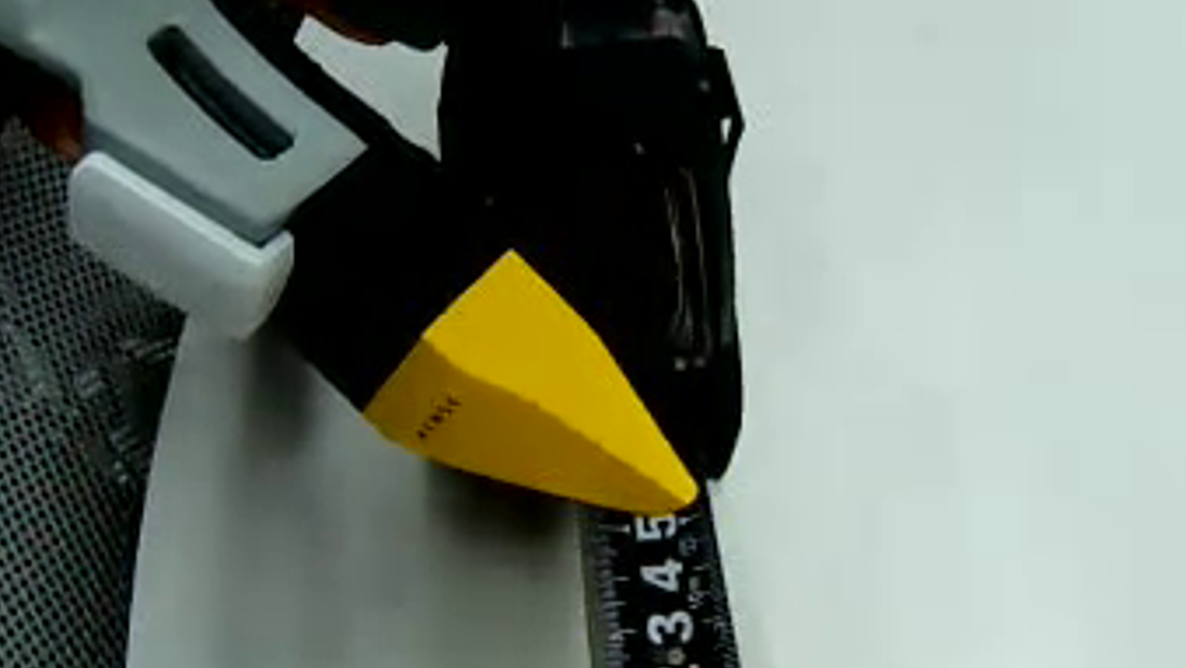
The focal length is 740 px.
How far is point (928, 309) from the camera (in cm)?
17.2
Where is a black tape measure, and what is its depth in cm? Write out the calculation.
Position in the image: (666, 645)
Endpoints: (602, 665), (736, 642)
Size in pixels = √((736 - 602)² + (665 - 642)²) = 136 px
Real size ≈ 2.2 cm
Distance from the camera = focal length × real size / size in pixels = 740 × 2.2 / 136 = 12.0 cm
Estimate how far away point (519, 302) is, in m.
0.10
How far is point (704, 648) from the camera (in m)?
0.12
